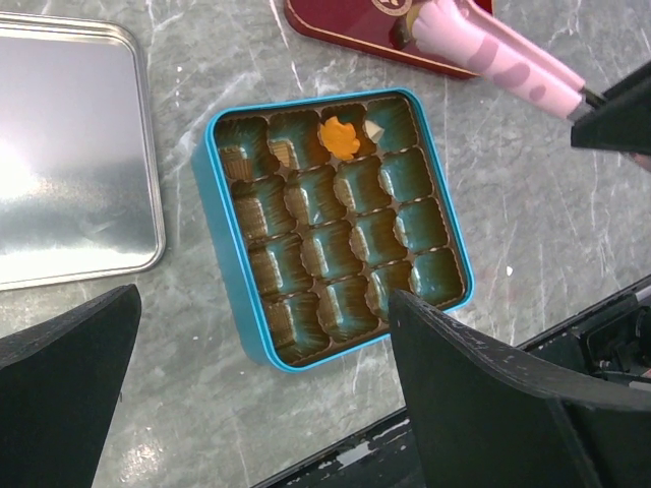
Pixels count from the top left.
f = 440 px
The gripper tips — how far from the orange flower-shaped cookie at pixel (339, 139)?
23.3 cm.

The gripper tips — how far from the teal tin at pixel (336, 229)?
21.2 cm.

